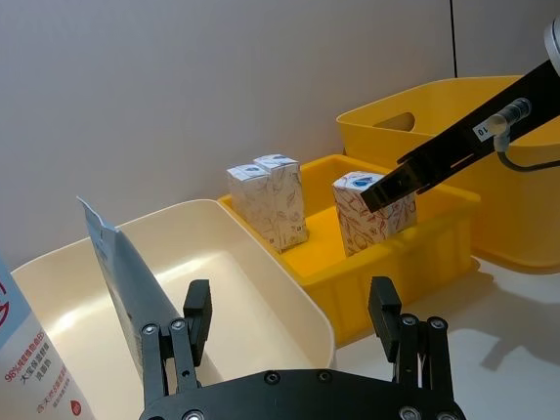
Prompt: From the camera, how far is point (491,372)?
Response: 0.252 metres

Prompt: More than 0.8 metres between the camera and point (26,238)? Yes or no?
Response: No

Prompt: Estimate how far from the lens point (38,167) is.
Response: 0.405 metres

Prompt: Can you measure point (141,176) to point (38,167)?
Response: 0.104 metres

Prompt: Depth of point (234,129) from the viewer?
Response: 0.475 metres

Prompt: Where along the depth axis is point (395,333), counting from the camera?
Response: 0.151 metres

Prompt: Which is closest to the camera between point (236,365) and point (141,176)?
Response: Point (236,365)

Prompt: dist point (491,372) to point (236,365)?
Response: 0.188 metres

